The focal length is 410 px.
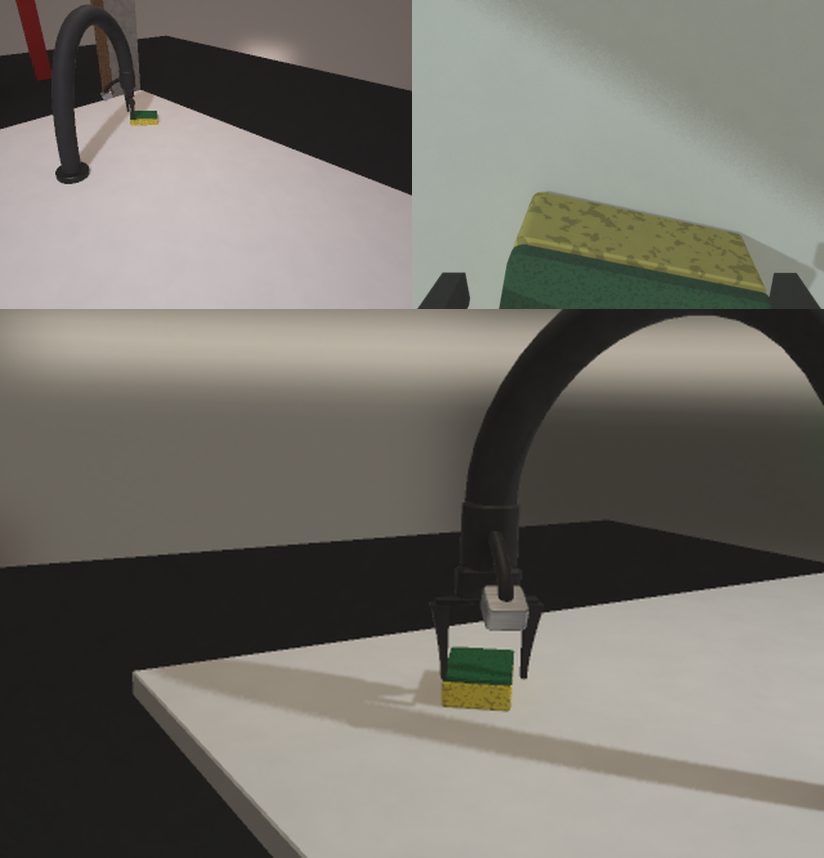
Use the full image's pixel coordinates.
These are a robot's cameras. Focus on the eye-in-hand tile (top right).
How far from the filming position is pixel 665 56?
11.3 centimetres

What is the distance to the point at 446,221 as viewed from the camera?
13.6 cm

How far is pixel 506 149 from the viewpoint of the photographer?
4.91 inches

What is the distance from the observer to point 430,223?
5.36 inches

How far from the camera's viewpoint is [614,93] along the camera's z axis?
0.385 ft

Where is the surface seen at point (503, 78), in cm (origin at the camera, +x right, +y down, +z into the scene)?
(-3.2, -2.2, 11.6)

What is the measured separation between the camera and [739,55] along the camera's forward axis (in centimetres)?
11.2

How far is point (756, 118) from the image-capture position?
0.12m

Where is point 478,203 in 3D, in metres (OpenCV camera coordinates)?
(-0.045, 0.016, 0.133)

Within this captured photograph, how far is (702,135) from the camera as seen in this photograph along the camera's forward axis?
123 millimetres

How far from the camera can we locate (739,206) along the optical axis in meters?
0.13

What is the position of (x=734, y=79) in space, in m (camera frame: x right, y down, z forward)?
(0.033, -0.021, 0.115)
